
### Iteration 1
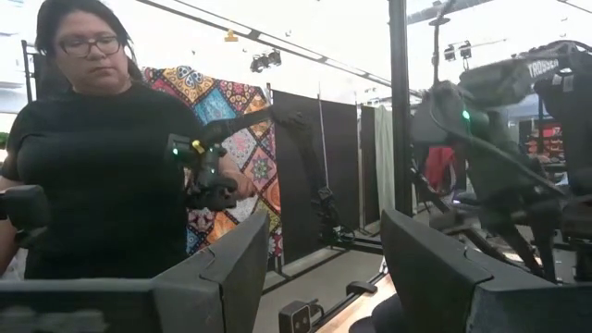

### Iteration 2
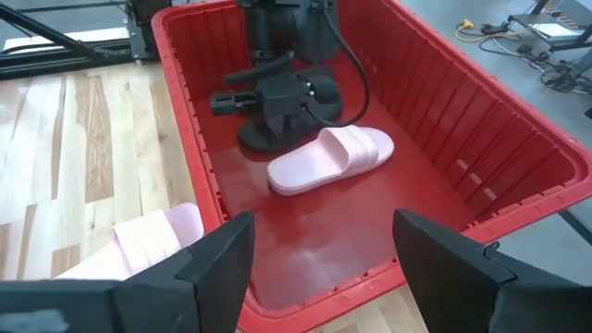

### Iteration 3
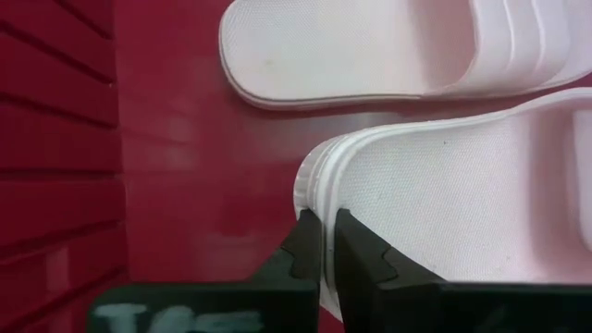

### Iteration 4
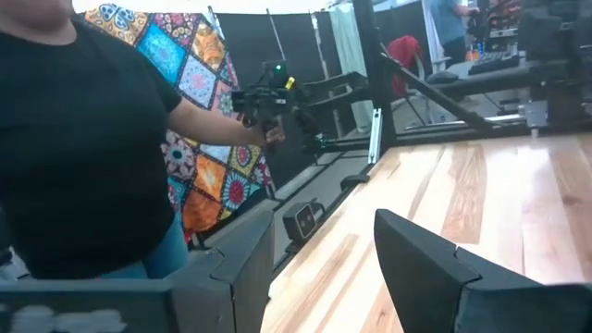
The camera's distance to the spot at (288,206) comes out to 2.80 m.
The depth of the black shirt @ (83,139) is 0.52 m.
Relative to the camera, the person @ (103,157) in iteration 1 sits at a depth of 0.62 m.
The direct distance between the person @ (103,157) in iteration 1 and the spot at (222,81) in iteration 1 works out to 1.86 m.
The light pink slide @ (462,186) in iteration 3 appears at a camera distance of 0.16 m.
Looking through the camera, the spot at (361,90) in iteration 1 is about 3.74 m away.
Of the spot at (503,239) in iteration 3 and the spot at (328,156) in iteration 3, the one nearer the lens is the spot at (328,156) in iteration 3.
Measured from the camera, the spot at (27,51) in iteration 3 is 0.14 m away.
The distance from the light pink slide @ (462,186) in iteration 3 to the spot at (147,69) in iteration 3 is 0.21 m.
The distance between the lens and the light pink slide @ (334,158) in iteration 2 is 0.55 m.
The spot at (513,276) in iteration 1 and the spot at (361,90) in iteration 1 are 3.89 m apart.
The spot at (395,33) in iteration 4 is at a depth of 3.42 m.
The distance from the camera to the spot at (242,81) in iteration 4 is 2.70 m.
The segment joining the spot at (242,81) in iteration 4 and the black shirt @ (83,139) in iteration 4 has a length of 2.30 m.
